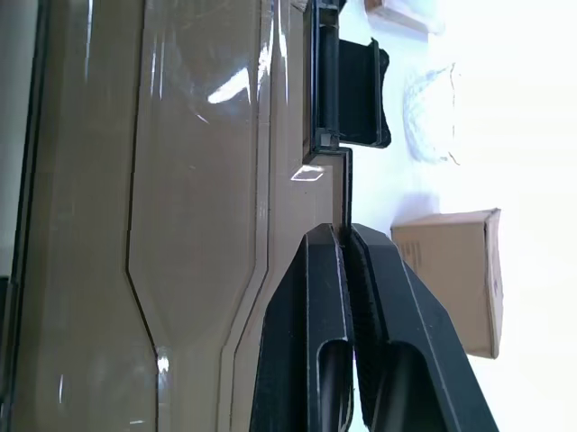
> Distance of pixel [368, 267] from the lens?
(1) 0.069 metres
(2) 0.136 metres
(1)
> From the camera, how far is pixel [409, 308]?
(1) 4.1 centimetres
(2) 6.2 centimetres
(2)
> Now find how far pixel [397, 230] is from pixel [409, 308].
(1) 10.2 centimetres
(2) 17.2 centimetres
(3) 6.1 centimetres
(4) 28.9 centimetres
(4)
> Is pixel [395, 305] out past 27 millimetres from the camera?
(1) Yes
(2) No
(1)
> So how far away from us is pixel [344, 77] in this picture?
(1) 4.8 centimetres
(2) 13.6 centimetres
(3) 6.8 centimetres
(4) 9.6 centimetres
(4)
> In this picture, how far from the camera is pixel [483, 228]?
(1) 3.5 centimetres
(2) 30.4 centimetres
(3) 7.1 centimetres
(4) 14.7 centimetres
(2)
